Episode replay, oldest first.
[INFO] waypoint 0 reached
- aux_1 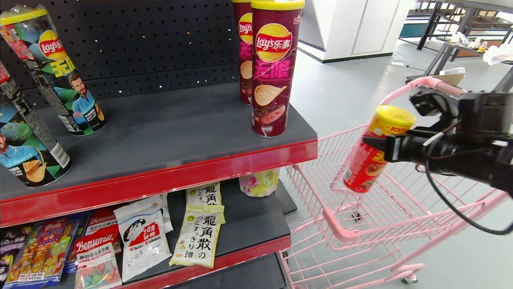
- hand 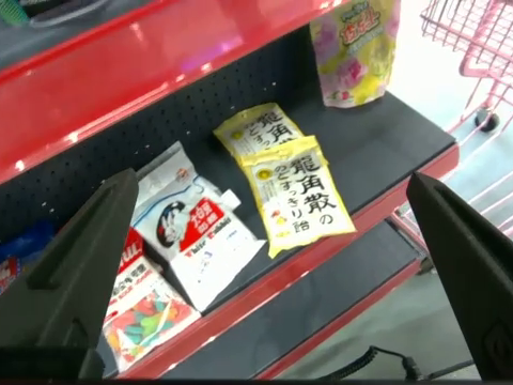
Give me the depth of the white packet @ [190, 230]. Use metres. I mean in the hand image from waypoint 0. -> 0.52 m
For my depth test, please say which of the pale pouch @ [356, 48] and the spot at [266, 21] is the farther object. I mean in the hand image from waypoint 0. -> the pale pouch @ [356, 48]
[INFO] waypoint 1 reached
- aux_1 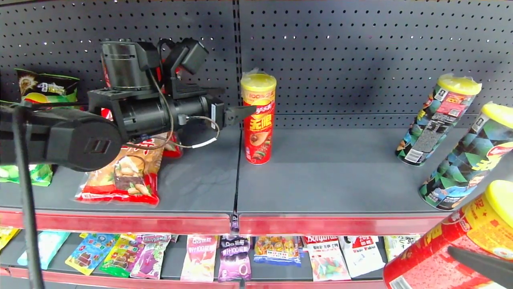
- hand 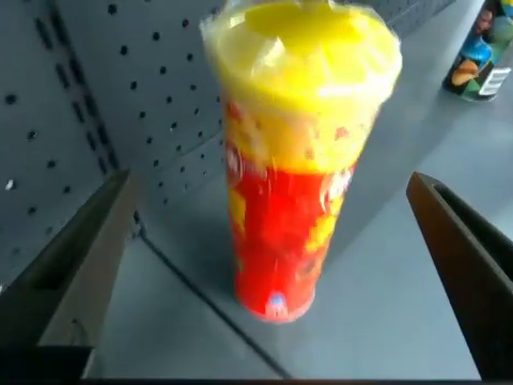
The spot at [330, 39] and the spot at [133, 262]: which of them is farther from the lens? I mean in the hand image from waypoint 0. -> the spot at [330, 39]
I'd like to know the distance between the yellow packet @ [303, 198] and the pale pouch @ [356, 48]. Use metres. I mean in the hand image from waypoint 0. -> 0.28 m
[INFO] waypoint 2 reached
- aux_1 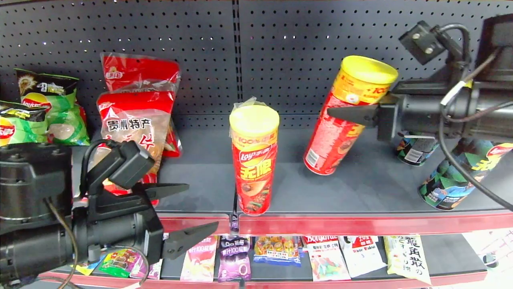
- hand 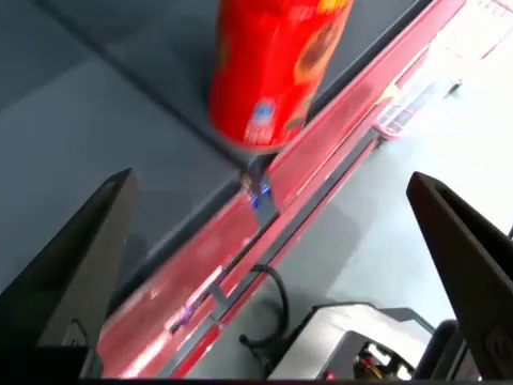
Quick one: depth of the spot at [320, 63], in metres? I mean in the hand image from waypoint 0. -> 0.62 m
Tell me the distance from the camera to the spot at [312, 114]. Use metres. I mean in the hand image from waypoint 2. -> 0.24 m
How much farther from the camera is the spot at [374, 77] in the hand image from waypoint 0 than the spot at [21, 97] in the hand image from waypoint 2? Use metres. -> 0.42 m
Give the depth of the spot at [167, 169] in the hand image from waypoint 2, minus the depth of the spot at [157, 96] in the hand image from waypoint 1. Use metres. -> -0.05 m
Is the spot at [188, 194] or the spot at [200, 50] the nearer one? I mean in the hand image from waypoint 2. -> the spot at [188, 194]
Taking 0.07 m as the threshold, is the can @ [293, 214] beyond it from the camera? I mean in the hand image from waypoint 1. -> yes
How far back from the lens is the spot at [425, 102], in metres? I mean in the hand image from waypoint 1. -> 0.46 m
